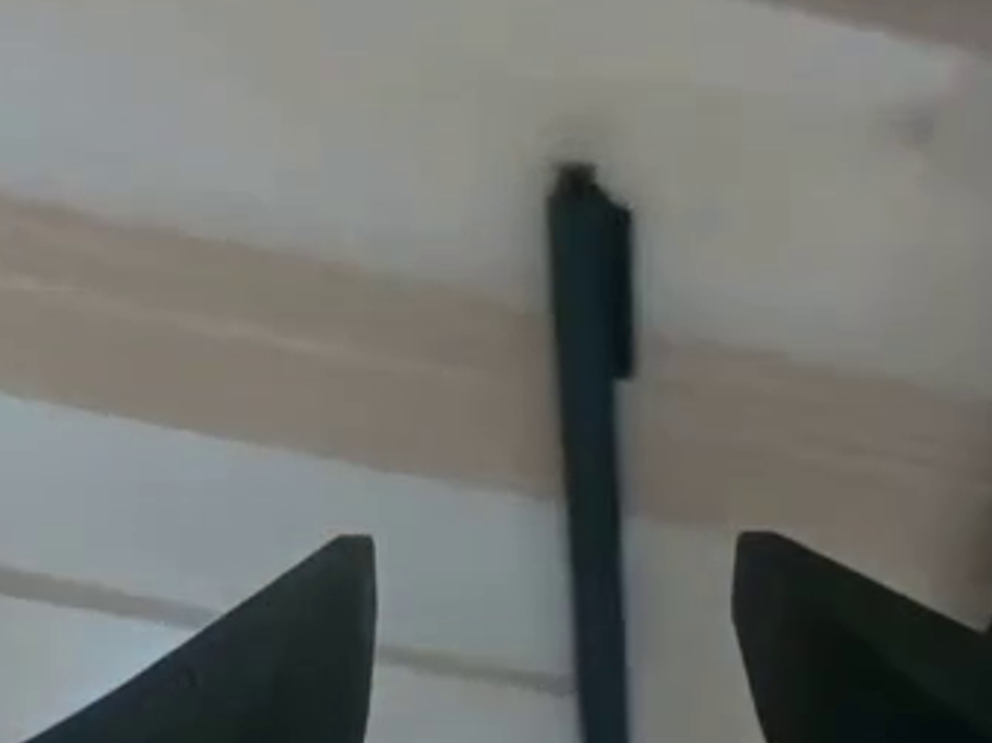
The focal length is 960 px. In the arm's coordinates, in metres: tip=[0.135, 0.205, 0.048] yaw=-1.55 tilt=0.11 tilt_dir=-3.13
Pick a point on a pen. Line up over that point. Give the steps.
Pen: at (591, 483)
Going straight down, the gripper lands at: (525, 349)
Gap right in the image ≈ 0.011 m
Gap up in the image ≈ -0.024 m
Image right, in the arm's axes = (cos(yaw), sin(yaw)) = (cos(-1.55), sin(-1.55)) = (0.021, -1.000)
Image up, in the arm's axes = (-sin(yaw), cos(yaw)) = (1.000, 0.021)
Move = gap right × image right + gap up × image up = 0.011 × (0.021, -1.000) + (-0.024) × (1.000, 0.021) = (-0.024, -0.012) m
Goal = tip + move = (0.135, 0.205) + (-0.024, -0.012) = (0.111, 0.193) m
Distance to move = √((-0.024)² + (-0.012)²) = 0.027 m
Already lined up (within 0.02 m)? 0.027 ≥ 0.02, so no
